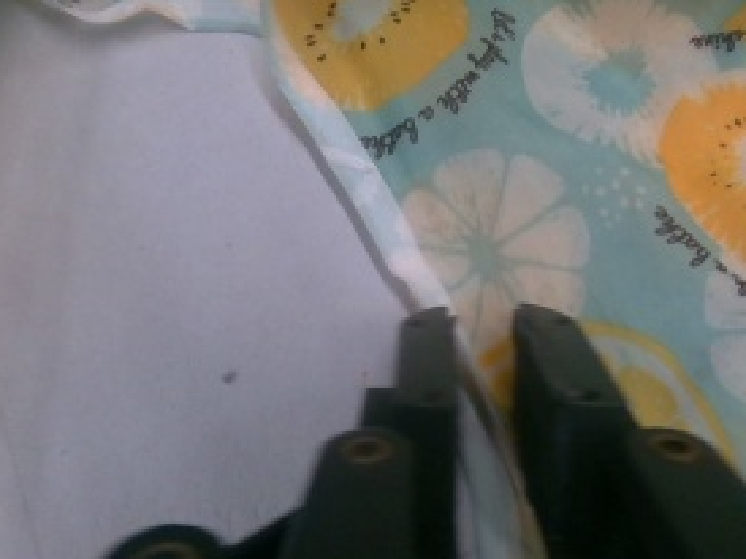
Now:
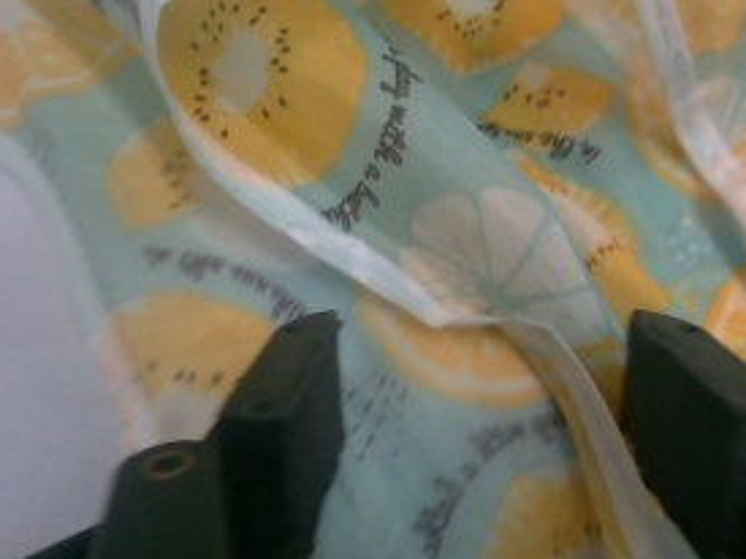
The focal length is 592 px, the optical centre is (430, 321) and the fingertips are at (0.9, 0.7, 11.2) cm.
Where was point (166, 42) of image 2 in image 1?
out of view
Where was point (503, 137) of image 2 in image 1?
[744, 41]
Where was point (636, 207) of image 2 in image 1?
out of view
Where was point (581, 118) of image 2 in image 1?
out of view
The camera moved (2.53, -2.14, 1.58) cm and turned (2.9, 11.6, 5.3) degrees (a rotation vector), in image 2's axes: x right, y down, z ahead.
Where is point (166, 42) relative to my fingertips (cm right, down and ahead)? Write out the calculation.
In image 1: out of view, so can't triangulate
Depth by eye ≈ 10.7 cm
Right of the camera = (x − centre x) × depth / focal length = (166 − 430) × 10.7 / 592 = -4.8 cm
Down from the camera = (y − centre y) × depth / focal length = (42 − 321) × 10.7 / 592 = -5.0 cm
From the fingertips = (right, down, depth) − fingertips = (-4.8, -5.0, 10.7) − (0.9, 0.7, 11.2) = (-5.7, -5.7, -0.5) cm
Is that point where the fingertips would close? no
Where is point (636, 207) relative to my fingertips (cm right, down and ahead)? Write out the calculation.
In image 1: out of view, so can't triangulate
Depth by eye ≈ 12.8 cm
Right of the camera = (x − centre x) × depth / focal length = (636 − 430) × 12.8 / 592 = 4.5 cm
Down from the camera = (y − centre y) × depth / focal length = (207 − 321) × 12.8 / 592 = -2.5 cm
From the fingertips = (right, down, depth) − fingertips = (4.5, -2.5, 12.8) − (0.9, 0.7, 11.2) = (3.6, -3.2, 1.6) cm
Is that point where the fingertips would close? no
